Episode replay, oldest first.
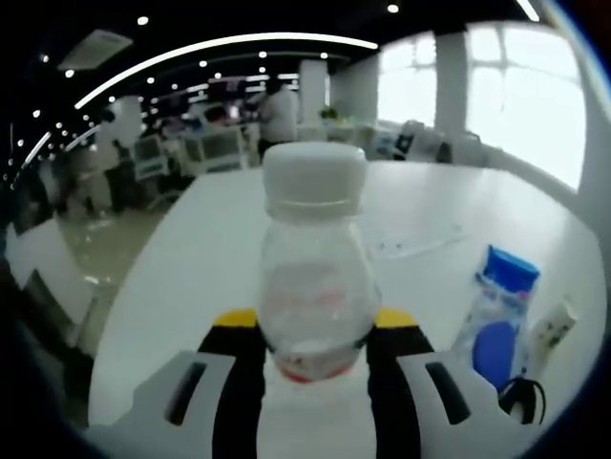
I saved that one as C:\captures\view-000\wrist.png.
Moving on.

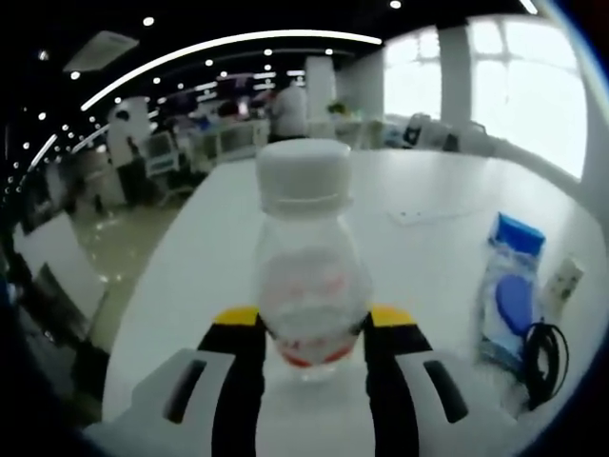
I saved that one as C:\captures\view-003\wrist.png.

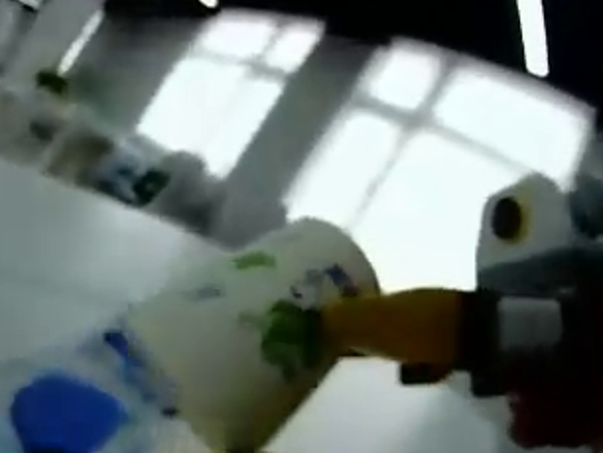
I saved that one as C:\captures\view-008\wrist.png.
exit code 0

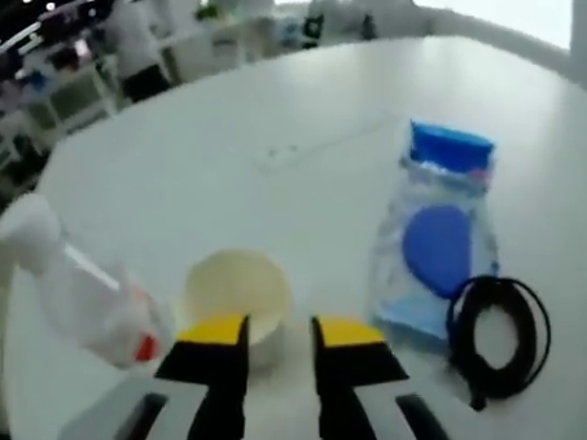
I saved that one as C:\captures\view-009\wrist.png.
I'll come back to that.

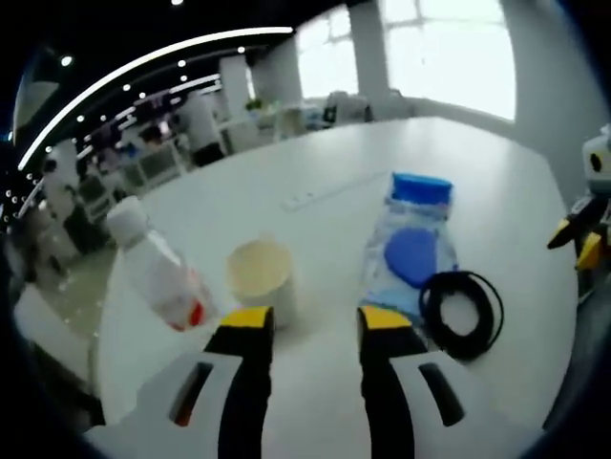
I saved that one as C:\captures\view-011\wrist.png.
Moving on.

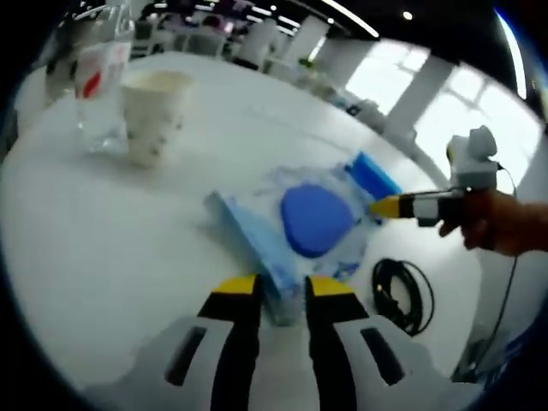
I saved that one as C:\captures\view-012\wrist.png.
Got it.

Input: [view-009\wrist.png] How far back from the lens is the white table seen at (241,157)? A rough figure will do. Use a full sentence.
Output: The depth at the white table seen at (241,157) is 398 millimetres.
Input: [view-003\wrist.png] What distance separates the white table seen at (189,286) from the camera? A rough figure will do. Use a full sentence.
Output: From where the picture was taken, the white table seen at (189,286) is about 224 millimetres away.
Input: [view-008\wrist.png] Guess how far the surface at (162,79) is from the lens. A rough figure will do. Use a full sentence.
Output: Along the camera's viewing axis, the surface at (162,79) is 4423 millimetres out.
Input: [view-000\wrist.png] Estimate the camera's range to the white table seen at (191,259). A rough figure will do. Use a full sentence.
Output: The distance from the camera to the white table seen at (191,259) comes out to 304 millimetres.
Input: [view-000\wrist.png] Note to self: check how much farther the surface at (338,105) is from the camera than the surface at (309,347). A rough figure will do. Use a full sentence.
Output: Relative to the camera, the surface at (338,105) is deeper than the surface at (309,347) by 5118 millimetres.
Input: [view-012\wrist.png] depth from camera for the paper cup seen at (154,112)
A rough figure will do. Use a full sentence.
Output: From where the picture was taken, the paper cup seen at (154,112) is about 98 millimetres away.
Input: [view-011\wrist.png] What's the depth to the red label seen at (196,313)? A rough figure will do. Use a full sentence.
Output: The z-distance from the camera to the red label seen at (196,313) is 136 millimetres.
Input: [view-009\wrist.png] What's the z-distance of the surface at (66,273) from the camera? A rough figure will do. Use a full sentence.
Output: The surface at (66,273) sits 92 millimetres from the camera.
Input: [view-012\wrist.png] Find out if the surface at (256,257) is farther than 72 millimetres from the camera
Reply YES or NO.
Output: YES
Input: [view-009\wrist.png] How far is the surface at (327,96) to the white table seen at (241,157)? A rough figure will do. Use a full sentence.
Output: The vector from the surface at (327,96) to the white table seen at (241,157) has a length of 269 millimetres.
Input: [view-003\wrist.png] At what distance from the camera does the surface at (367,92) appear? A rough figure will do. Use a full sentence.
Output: From the lens, the surface at (367,92) is about 4062 millimetres away.
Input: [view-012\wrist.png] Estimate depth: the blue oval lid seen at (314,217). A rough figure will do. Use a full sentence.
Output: Along the camera's viewing axis, the blue oval lid seen at (314,217) is 173 millimetres out.
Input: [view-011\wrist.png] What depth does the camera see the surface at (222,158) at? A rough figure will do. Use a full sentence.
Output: The surface at (222,158) sits 2356 millimetres from the camera.
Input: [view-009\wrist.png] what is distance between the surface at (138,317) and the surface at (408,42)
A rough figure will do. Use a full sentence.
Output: Going straight from the surface at (138,317) to the surface at (408,42) covers 1441 millimetres.
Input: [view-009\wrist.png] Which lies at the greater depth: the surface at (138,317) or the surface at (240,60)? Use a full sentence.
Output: When the surface at (138,317) and the surface at (240,60) are compared by camera distance, the farther is the surface at (240,60).
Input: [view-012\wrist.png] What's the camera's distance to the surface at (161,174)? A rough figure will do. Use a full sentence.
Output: The distance between the lens and the surface at (161,174) is 139 millimetres.
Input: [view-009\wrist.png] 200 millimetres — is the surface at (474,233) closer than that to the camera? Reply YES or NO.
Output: NO
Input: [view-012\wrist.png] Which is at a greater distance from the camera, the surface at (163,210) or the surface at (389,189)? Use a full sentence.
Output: Of the two, the surface at (163,210) and the surface at (389,189), the farther is the surface at (389,189).
